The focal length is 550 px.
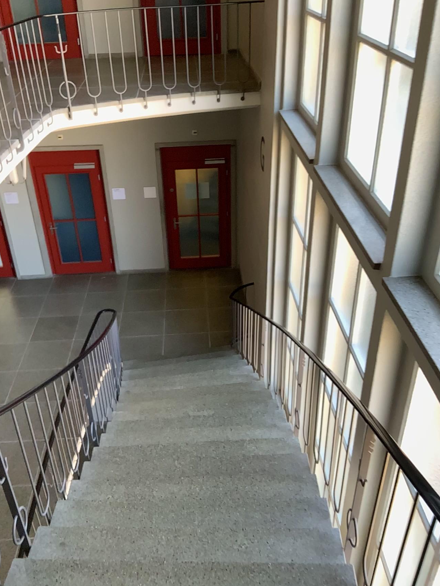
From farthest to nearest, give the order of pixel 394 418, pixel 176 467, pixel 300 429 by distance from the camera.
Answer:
pixel 300 429 → pixel 176 467 → pixel 394 418

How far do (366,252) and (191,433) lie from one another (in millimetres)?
2286

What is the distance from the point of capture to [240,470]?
382 cm

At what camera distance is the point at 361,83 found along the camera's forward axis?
3613mm

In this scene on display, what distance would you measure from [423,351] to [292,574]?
4.00ft

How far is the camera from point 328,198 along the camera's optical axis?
3954 millimetres

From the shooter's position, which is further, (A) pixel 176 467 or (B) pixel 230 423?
(B) pixel 230 423

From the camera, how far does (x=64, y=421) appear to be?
352 centimetres

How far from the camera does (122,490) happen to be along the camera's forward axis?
353 cm

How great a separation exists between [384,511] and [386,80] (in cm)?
230

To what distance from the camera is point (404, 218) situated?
8.54ft

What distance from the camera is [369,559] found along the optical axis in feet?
8.11

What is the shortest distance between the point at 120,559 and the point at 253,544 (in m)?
0.68

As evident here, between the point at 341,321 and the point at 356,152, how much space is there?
4.27 ft

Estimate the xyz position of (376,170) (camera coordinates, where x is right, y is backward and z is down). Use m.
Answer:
(0.96, -3.33, -0.75)

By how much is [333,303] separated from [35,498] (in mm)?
2515

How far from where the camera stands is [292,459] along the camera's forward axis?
13.1ft

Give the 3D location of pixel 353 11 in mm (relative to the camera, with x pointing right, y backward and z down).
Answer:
(900, -3643, -1897)

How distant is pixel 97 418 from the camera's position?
15.3 ft

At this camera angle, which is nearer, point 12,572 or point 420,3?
point 420,3

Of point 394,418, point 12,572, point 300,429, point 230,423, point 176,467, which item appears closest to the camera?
point 12,572

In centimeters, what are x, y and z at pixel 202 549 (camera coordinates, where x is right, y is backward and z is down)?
(-9, -284, 131)
